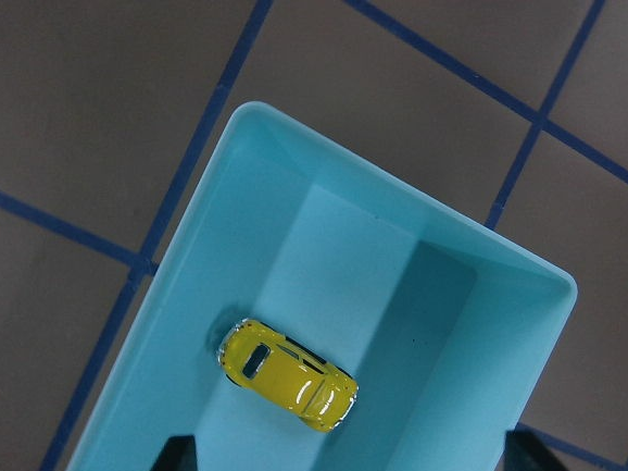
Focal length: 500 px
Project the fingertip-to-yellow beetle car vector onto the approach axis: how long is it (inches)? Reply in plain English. The along-axis distance from the fingertips to the yellow beetle car works out to 7.6 in.
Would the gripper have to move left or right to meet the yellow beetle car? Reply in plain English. The yellow beetle car is positioned to the gripper's left.
